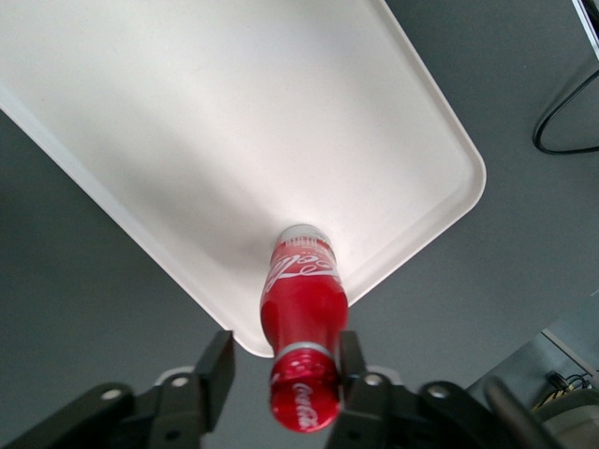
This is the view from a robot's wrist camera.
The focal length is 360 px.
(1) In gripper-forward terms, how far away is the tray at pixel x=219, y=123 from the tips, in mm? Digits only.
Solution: 130
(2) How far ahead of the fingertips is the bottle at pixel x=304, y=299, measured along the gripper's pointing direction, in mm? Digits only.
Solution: 18
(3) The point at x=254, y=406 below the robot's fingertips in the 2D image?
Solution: yes
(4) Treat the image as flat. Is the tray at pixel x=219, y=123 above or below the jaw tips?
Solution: above
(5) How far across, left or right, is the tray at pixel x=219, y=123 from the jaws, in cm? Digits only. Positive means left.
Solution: 5.4
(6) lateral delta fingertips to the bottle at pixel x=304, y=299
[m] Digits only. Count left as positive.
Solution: -0.010
